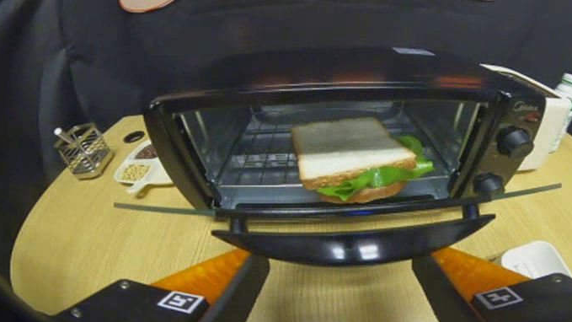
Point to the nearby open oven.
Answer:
(257,144)

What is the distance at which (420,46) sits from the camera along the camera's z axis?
0.647 m

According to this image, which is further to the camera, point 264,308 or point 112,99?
point 112,99

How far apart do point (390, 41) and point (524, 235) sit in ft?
2.127

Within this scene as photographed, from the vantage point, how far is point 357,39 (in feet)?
2.192

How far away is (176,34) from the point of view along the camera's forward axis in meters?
0.715

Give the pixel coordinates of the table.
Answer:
(72,243)

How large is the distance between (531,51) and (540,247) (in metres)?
0.822

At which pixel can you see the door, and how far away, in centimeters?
(341, 209), 28.7 centimeters

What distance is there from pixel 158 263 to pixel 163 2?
80.8 centimetres

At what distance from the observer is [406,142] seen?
0.940ft

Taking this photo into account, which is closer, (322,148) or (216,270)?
(216,270)

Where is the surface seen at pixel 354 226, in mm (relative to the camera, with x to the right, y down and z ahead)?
(80, 91, 317)

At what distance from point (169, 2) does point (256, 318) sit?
89.4cm

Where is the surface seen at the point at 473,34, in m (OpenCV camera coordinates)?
(0.523, -0.427, 0.583)

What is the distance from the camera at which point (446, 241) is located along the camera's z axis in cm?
10.2

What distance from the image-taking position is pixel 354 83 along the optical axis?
0.198m

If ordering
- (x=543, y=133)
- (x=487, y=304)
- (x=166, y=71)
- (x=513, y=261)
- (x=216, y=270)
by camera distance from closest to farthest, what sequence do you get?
(x=487, y=304), (x=216, y=270), (x=513, y=261), (x=543, y=133), (x=166, y=71)

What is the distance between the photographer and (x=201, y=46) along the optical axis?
737 millimetres

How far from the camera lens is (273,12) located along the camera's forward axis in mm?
652
